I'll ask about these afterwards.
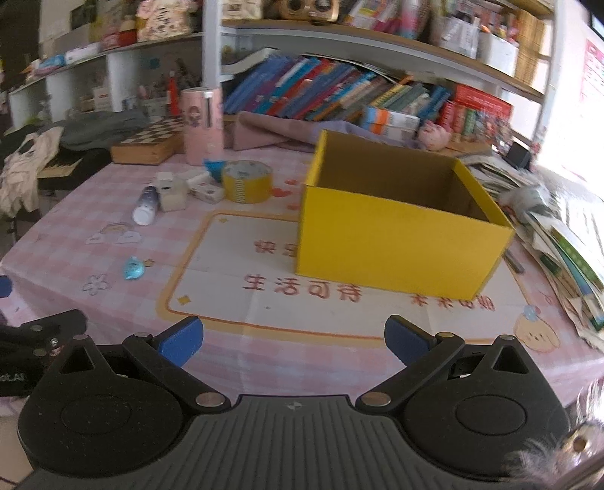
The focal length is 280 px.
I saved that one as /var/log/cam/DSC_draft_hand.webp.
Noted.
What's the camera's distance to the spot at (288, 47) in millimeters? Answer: 748
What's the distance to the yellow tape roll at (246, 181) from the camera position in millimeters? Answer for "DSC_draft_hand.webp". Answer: 423
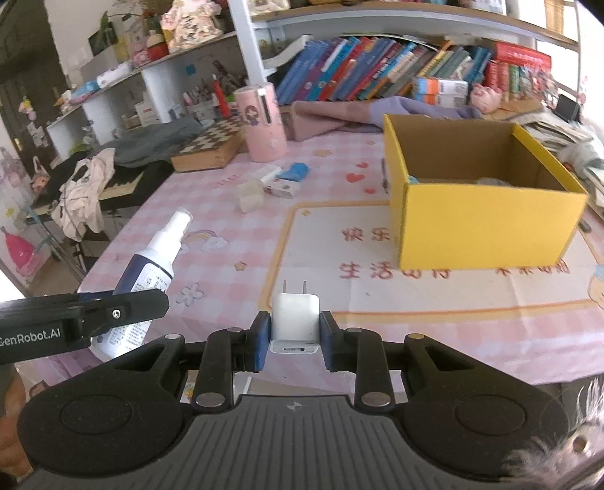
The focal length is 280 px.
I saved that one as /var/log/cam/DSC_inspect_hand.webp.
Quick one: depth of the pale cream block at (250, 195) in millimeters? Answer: 440
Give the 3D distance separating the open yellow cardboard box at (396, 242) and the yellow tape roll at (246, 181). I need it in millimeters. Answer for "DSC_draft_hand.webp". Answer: 251
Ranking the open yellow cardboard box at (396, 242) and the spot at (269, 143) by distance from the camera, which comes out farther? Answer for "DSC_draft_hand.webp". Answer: spot at (269, 143)
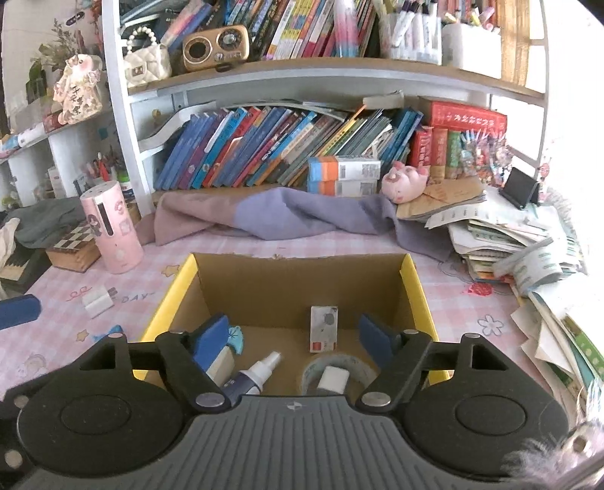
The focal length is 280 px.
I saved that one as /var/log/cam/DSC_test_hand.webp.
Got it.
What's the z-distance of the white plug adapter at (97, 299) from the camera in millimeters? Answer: 371
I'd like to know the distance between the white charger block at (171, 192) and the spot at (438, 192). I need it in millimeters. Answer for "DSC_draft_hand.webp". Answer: 442
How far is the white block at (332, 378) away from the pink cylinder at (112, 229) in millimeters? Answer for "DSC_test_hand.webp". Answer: 424
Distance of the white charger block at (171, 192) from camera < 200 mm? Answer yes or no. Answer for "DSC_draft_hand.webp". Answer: no
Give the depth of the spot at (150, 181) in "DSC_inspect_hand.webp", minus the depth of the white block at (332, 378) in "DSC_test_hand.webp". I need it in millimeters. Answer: 365
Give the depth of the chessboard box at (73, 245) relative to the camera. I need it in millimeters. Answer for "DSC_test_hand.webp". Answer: 479
